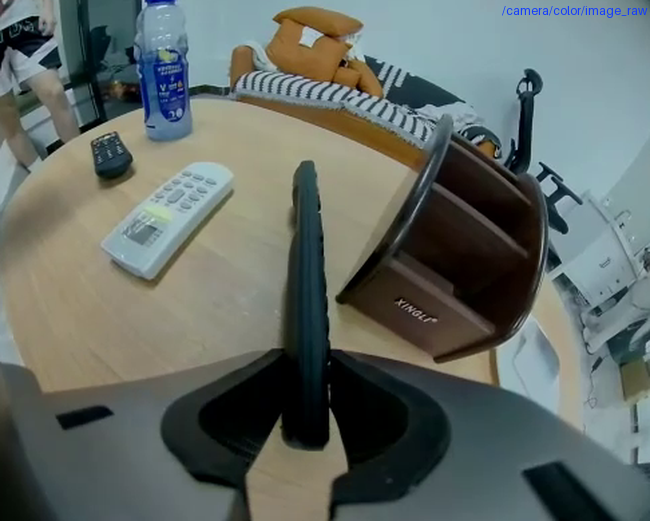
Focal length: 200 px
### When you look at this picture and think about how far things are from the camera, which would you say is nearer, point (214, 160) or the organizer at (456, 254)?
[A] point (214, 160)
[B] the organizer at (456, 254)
B

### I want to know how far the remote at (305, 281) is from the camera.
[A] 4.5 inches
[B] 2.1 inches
A

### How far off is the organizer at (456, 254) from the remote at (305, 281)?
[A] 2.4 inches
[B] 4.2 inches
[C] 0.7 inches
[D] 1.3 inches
B

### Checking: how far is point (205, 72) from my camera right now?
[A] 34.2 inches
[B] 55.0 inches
B

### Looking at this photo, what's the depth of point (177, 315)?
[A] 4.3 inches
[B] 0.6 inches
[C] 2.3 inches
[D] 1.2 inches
A

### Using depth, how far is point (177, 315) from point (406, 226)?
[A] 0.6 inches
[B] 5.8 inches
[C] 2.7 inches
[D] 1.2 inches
B

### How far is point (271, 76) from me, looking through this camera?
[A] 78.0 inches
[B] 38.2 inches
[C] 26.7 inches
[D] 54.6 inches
B

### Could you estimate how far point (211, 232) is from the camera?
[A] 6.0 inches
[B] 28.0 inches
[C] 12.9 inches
A

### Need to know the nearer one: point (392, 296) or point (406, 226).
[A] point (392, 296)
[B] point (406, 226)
B

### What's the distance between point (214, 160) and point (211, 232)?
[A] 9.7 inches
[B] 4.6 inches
B

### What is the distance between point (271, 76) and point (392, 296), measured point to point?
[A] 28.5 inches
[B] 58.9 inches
B

